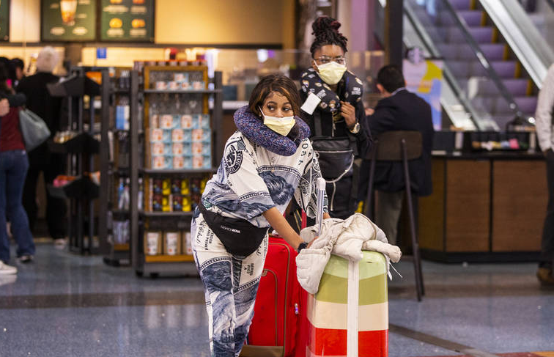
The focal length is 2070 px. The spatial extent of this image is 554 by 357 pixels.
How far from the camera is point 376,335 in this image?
7321 mm

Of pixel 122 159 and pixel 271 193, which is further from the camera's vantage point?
pixel 122 159

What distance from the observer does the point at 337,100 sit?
10.3m

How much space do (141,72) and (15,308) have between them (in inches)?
134

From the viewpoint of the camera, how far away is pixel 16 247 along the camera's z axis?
18.9m

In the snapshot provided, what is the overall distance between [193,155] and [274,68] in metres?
5.43

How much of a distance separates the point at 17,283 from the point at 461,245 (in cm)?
447

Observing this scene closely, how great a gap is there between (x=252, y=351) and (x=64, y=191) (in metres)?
9.33

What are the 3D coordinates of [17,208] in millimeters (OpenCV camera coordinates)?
(-2136, 248, 17047)

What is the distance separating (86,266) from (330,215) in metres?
7.30

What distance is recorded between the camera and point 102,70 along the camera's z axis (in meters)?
18.1

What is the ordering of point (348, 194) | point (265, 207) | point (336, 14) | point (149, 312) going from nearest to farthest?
point (265, 207) < point (348, 194) < point (149, 312) < point (336, 14)

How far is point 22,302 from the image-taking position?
13.4 metres

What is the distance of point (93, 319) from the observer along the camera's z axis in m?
12.3

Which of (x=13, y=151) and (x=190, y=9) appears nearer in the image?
(x=13, y=151)

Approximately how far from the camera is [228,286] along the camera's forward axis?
7.64 m

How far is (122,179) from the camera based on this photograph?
17203 millimetres

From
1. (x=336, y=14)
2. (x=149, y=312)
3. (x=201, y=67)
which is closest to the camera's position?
(x=149, y=312)

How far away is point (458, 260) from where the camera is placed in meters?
17.9

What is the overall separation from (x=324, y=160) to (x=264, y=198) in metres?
3.03

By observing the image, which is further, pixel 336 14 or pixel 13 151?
pixel 336 14

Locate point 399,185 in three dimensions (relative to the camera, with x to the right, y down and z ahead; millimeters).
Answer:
(829, 45, 14056)

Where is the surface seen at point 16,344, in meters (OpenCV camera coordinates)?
(-1.35, 0.86, 10.68)
